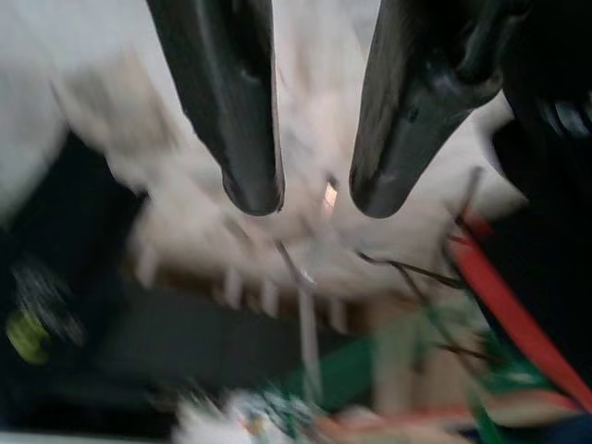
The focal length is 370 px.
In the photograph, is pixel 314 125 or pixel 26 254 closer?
pixel 26 254

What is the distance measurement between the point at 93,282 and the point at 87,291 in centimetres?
2.8

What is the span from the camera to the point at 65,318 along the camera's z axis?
0.88 m

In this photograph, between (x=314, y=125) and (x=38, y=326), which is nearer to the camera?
(x=38, y=326)

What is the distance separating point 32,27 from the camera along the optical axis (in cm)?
83.4

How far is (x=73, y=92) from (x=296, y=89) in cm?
58.9

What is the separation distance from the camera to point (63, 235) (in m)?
0.89

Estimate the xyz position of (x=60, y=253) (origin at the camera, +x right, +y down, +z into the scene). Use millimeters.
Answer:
(-568, 58, 877)

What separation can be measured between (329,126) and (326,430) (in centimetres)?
81.7

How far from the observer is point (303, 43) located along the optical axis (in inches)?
32.92

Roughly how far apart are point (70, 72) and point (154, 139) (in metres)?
0.26

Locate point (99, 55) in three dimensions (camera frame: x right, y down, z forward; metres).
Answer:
(-0.474, -0.420, 0.874)

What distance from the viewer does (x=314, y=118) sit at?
3.301 ft

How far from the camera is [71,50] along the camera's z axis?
0.87m

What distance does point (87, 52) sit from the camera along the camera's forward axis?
87.1 centimetres

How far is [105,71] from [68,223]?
0.39 metres

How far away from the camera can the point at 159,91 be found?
3.111ft

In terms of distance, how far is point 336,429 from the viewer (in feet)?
3.06

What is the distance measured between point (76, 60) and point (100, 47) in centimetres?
8.2

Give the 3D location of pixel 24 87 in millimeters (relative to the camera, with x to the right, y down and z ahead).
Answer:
(-717, -375, 958)
